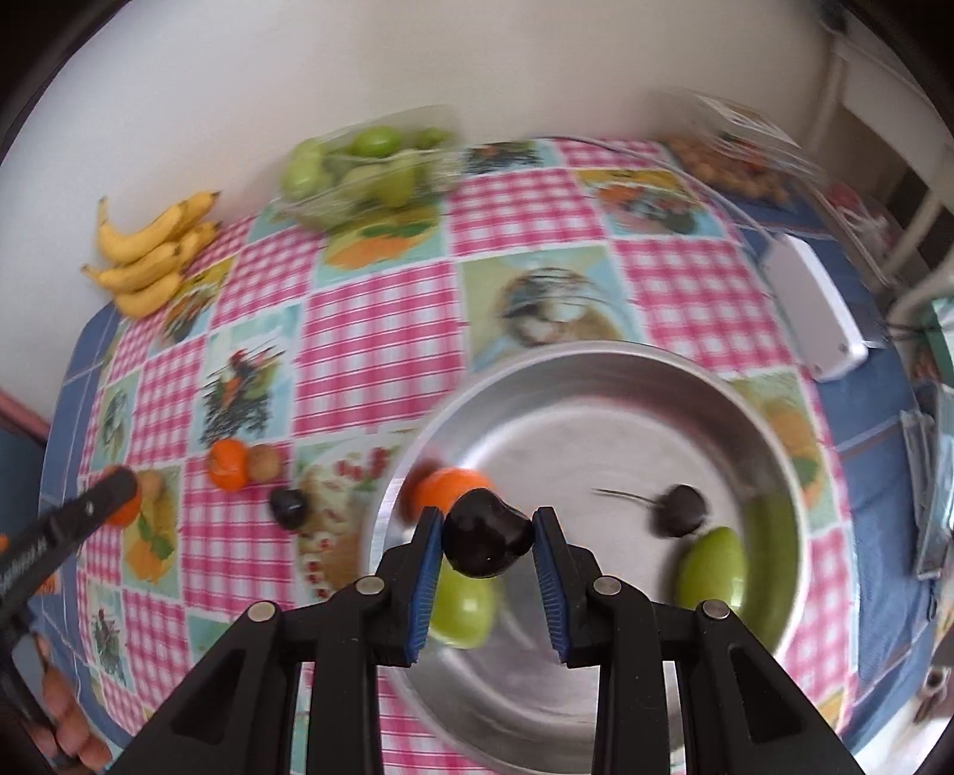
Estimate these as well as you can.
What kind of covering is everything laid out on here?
Things are laid out on a tablecloth with pink-and-white checks and printed food pictures.
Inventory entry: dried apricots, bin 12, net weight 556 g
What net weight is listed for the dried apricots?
556 g
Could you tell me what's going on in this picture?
A black gripper holds a dark, shiny round object above a metal bowl with fruit in it, with more fruit around the table.
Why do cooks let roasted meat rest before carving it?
Resting helps the meat keep more of its juices when it is cut.
Estimate the distance that separates the metal bowl at (596, 368) and the tangerine at (448, 484).
10.0 cm
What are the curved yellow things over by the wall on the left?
A bunch of bananas
